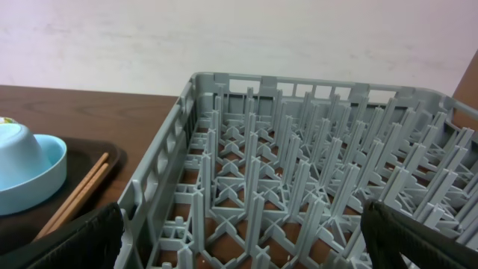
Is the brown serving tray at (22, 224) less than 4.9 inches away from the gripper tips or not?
no
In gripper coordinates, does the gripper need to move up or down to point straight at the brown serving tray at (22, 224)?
down
